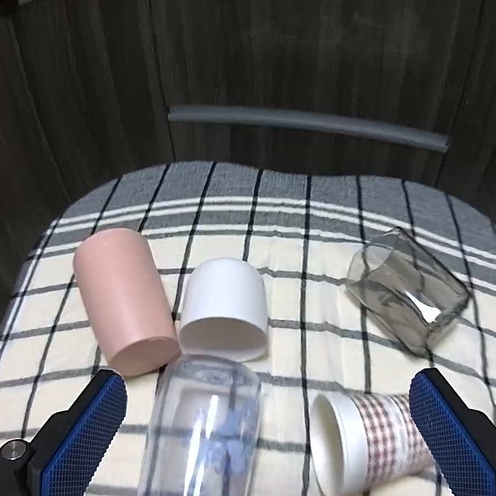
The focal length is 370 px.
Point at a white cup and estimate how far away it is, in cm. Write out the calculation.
Location: (226, 301)
Opposite edges: (182, 302), (268, 313)
Size in the image = √((268 - 182)² + (313 - 302)²) = 87 px
Actual size ≈ 6.3 cm
Distance from the camera = focal length × actual size / size in the image = 370 × 6.3 / 87 = 26.8 cm
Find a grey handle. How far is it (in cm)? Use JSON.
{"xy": [309, 125], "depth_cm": 67.8}
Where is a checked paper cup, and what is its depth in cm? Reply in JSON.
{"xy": [365, 441], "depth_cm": 18.4}
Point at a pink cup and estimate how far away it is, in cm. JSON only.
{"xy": [126, 301], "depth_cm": 25.5}
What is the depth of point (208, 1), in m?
0.516
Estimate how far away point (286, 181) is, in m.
0.443
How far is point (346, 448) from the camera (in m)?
0.179
